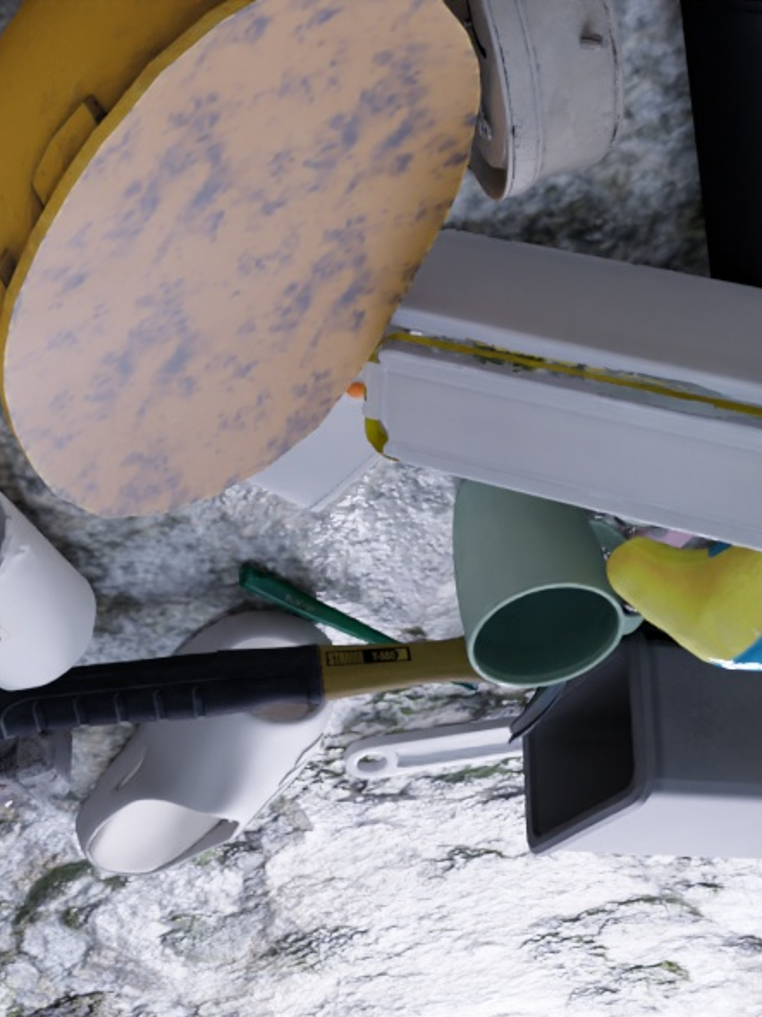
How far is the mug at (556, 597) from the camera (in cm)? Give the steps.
Edges: (532, 496), (532, 687)
Real size ~ 10.3 cm
Apparent size = 687 - 496 = 191 px
Focal length ~ 1580 px
Depth = focal length * real size / apparent size = 1580 * 10.3 / 191 = 85.2 cm
